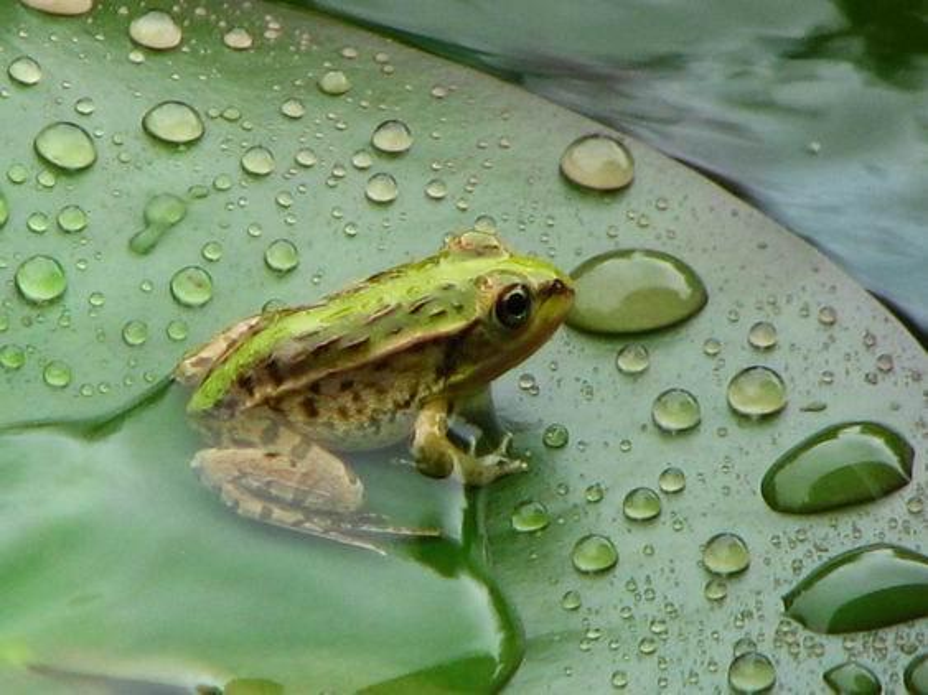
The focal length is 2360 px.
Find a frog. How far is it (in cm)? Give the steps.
Pixel: (366, 384)
Endpoints: (201, 480), (567, 275)
Span in pixels = √((567 − 201)² + (480 − 275)²) = 420 px
Physical span ≈ 4.1 cm
Depth = focal length × physical span ÷ span in pixels = 2360 × 4.1 ÷ 420 = 23.0 cm
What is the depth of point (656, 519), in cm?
21.5
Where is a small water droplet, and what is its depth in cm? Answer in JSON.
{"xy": [597, 163], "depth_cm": 24.0}
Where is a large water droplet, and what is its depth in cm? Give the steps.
Pixel: (838, 468)
Endpoints: (760, 491), (912, 448)
Span in pixels = √((912 − 760)² + (491 − 448)²) = 158 px
Physical span ≈ 1.5 cm
Depth = focal length × physical span ÷ span in pixels = 2360 × 1.5 ÷ 158 = 22.4 cm
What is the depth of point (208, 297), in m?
0.225
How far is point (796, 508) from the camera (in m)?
0.216
